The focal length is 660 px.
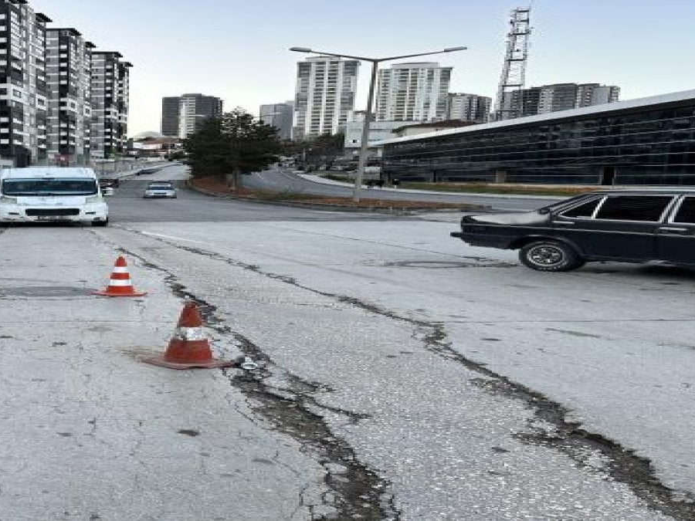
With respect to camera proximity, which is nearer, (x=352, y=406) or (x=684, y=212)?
(x=352, y=406)

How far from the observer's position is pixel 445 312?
690 cm

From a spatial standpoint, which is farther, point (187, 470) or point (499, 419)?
point (499, 419)

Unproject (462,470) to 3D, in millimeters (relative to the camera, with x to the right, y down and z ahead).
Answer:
(527, 964, 3021)

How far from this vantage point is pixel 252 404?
390 cm

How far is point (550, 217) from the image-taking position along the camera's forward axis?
10202 millimetres

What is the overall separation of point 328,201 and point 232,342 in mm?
27995

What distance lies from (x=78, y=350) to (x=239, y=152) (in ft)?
172

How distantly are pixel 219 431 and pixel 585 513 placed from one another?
5.97ft

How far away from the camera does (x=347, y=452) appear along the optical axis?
3.22 meters

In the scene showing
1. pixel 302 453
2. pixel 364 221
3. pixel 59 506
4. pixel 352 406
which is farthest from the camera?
pixel 364 221

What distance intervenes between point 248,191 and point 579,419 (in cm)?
5115

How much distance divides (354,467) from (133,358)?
7.76 feet

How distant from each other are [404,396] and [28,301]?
4.66m

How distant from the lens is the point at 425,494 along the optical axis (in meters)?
2.80

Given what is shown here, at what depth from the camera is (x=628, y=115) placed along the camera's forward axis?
63.1 m

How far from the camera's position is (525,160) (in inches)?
3070

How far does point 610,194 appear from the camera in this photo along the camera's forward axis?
988 cm

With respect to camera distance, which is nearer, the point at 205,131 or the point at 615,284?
the point at 615,284

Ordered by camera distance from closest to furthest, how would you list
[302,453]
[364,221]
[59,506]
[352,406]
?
[59,506]
[302,453]
[352,406]
[364,221]

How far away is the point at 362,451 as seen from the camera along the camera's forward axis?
3236 mm

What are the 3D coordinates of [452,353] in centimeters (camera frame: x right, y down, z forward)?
(82, 73, 514)

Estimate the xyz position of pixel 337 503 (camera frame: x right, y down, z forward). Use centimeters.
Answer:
(-4, 100, 272)
